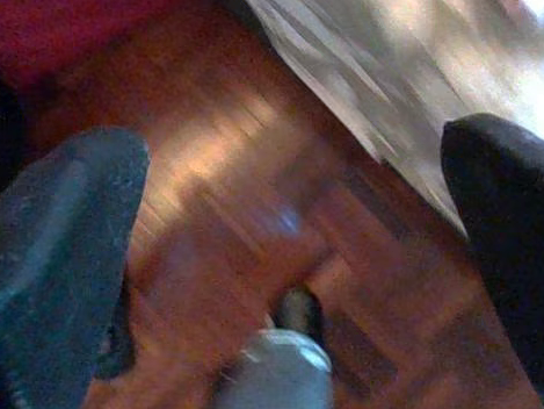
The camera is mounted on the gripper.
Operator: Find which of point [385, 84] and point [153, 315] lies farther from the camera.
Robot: Point [153, 315].
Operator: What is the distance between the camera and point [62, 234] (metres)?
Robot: 0.065 m.
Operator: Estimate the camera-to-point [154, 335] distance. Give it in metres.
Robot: 0.681 m.
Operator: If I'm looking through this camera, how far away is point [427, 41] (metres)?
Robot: 0.194 m.
